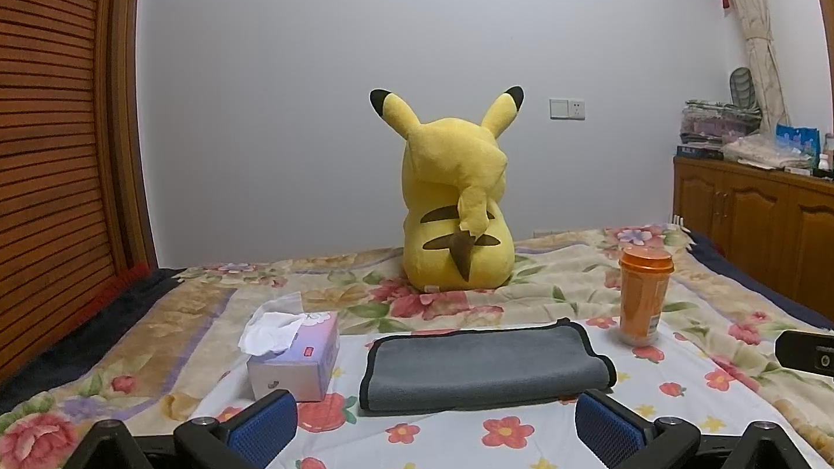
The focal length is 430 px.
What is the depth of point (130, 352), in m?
0.584
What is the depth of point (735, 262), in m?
1.544
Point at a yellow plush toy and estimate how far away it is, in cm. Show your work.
Location: (456, 235)
Edge pixels: (447, 118), (450, 289)
Apparent span = √((450 − 447)² + (289 − 118)²) = 171 px
Physical span ≈ 35.6 cm
Distance = focal length × physical span ÷ apparent span = 430 × 35.6 ÷ 171 = 89.5 cm
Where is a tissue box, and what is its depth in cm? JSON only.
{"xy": [301, 369], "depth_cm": 48.4}
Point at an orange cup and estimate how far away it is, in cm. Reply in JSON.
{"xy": [646, 270], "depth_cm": 55.3}
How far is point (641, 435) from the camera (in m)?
0.101
